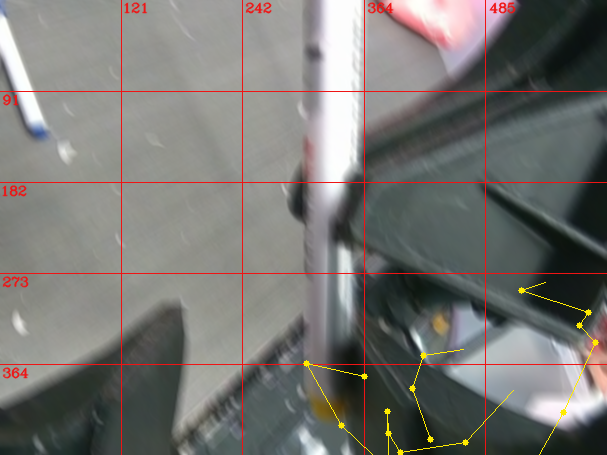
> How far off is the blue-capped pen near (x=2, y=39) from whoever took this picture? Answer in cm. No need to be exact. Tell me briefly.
30 centimeters or so.
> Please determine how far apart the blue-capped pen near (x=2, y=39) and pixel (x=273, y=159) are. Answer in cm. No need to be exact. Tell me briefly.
About 22 centimeters apart.
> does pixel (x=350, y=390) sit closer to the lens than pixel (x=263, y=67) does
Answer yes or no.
yes
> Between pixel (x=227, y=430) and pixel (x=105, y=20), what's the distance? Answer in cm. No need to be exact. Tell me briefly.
Around 29 centimeters.
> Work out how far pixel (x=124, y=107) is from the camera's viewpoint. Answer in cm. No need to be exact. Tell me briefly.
Pixel (x=124, y=107) sits about 36 centimeters away.
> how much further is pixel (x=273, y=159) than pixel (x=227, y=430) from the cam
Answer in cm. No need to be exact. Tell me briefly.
8 centimeters, approximately.
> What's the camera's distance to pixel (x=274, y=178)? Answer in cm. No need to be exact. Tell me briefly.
It's 45 centimeters away.
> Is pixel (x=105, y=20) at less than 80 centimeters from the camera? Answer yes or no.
yes
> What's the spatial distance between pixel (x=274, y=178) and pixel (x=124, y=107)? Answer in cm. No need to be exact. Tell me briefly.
About 14 centimeters apart.
